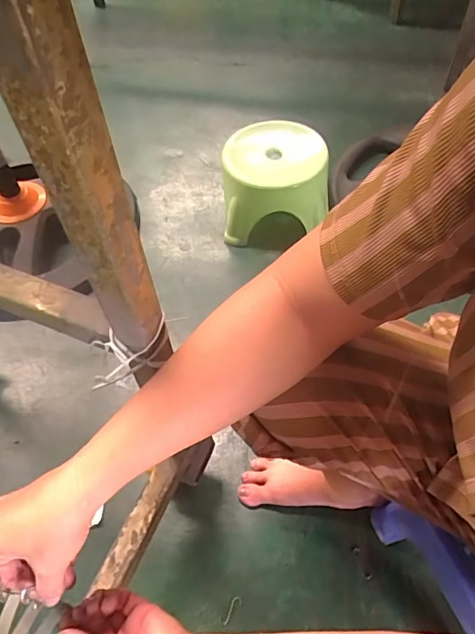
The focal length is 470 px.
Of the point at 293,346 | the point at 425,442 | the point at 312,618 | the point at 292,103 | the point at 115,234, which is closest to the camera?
the point at 115,234

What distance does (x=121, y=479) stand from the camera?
0.328 m

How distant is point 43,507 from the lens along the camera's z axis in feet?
1.050

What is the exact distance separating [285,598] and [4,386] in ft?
1.895

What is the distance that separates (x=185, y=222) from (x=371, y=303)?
790mm

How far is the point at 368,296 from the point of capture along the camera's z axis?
0.297m

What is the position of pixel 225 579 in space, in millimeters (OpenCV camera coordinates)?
(-17, 370, 658)

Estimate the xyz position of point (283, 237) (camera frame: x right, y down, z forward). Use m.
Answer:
(0.096, -0.167, 0.977)

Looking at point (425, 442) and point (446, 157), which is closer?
point (446, 157)

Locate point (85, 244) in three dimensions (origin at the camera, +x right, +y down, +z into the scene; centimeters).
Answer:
(-8.9, -4.2, 27.2)

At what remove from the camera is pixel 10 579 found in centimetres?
34.1

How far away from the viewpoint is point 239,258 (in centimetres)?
100.0

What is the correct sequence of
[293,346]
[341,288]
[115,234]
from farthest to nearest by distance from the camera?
1. [293,346]
2. [341,288]
3. [115,234]

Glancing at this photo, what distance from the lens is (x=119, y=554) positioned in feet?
1.708

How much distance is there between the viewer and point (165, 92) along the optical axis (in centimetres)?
135.3

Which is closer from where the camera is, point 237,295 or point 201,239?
point 237,295

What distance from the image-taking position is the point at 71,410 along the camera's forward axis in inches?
30.98

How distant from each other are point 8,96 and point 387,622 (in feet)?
2.348

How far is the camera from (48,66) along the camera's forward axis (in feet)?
0.600

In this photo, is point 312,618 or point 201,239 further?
point 201,239

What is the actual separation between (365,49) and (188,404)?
1401mm

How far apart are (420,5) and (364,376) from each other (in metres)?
1.467

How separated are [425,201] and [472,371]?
0.129 metres
